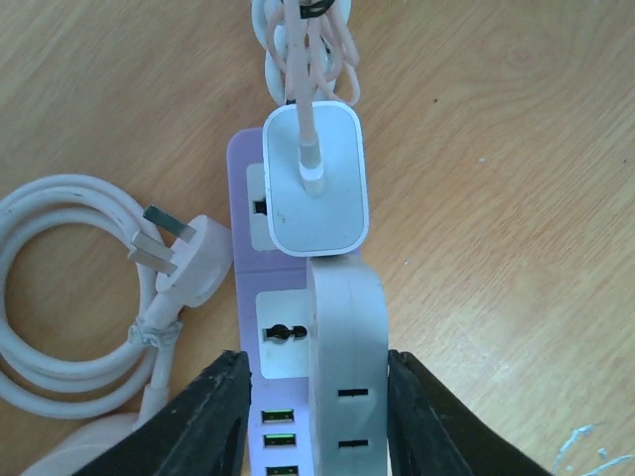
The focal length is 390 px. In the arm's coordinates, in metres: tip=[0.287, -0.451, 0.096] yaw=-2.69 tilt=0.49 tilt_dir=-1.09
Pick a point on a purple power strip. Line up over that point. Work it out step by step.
Purple power strip: pixel (274, 270)
Going straight down, the gripper lands at: (316, 372)
Offset right in the picture ~ -0.016 m
Offset up in the picture ~ 0.024 m
Picture right, in the arm's axes = (cos(yaw), sin(yaw)) = (cos(-2.69), sin(-2.69)) = (-0.900, -0.436)
Picture up, in the arm's axes = (-sin(yaw), cos(yaw)) = (0.436, -0.900)
Move = offset right * picture right + offset up * picture up = -0.016 * (-0.900, -0.436) + 0.024 * (0.436, -0.900) = (0.025, -0.015) m
Target = tip + move = (0.287, -0.451) + (0.025, -0.015) = (0.312, -0.466) m
Length of the move = sqrt(0.025**2 + (-0.015)**2) = 0.029 m
Lined up already (within 0.02 m)? 0.029 >= 0.02, so no
